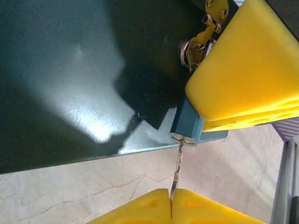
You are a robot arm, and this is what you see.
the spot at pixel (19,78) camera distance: 7.3 centimeters
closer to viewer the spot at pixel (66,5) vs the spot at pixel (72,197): The spot at pixel (66,5)
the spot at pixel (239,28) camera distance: 7.1 centimeters
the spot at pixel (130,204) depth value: 8.1 centimeters
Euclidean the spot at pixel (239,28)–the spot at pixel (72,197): 15.5 centimeters
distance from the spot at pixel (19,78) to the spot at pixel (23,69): 0.3 centimeters
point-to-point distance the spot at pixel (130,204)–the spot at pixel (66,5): 6.1 centimeters
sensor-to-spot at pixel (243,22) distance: 7.0 centimeters
